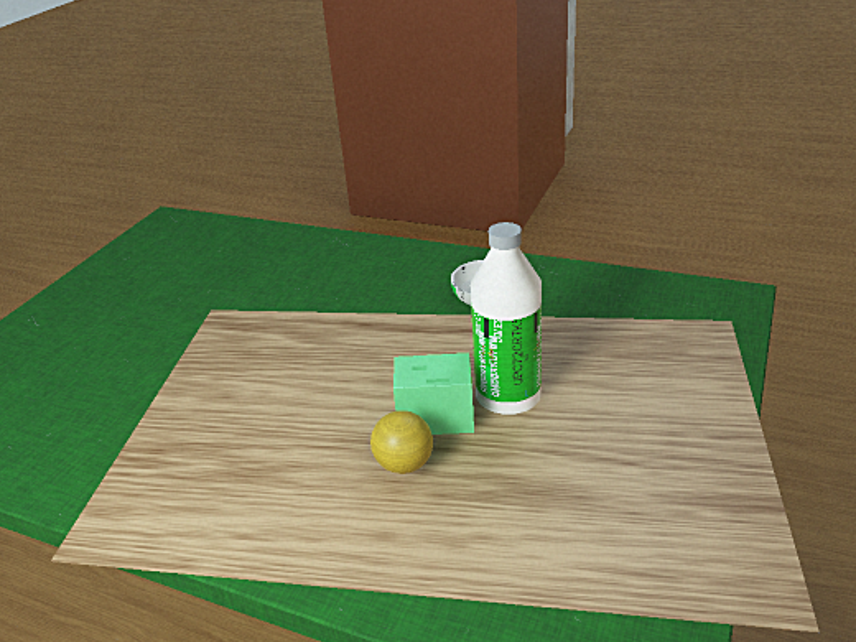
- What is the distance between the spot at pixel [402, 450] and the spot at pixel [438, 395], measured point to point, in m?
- 0.08 meters
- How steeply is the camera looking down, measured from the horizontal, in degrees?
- 34°
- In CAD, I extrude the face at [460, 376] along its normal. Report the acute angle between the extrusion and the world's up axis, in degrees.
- 1°
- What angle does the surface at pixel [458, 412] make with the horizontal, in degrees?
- 90°
